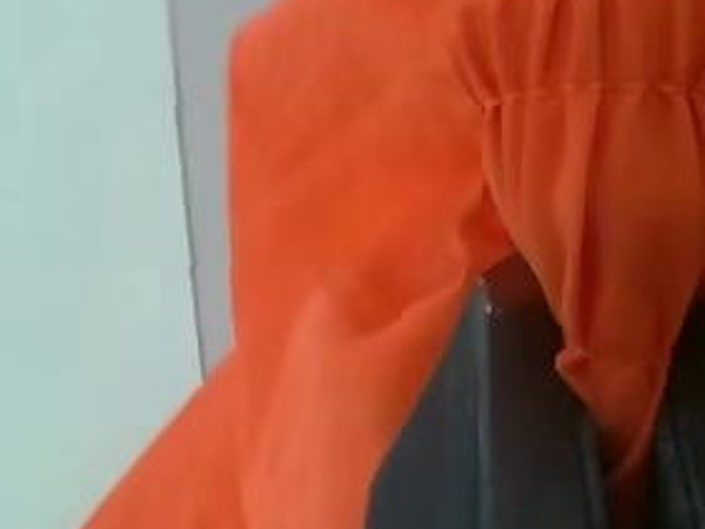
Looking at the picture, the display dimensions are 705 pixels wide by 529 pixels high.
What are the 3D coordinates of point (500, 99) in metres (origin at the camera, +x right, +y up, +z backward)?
(0.011, 0.012, -0.071)

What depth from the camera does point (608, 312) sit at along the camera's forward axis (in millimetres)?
67

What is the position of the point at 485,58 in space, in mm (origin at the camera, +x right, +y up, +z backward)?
(10, 15, -69)

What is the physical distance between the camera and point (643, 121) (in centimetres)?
6.6

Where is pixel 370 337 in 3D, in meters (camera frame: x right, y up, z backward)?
(0.002, -0.008, -0.105)

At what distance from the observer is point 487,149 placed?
0.239ft

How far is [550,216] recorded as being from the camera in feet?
0.23

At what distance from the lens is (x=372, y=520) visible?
2.50 inches

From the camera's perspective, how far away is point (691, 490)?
0.06 meters

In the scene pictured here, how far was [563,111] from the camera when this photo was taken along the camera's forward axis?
0.223 feet

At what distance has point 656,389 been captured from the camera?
0.218 ft

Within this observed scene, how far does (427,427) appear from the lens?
0.220 ft
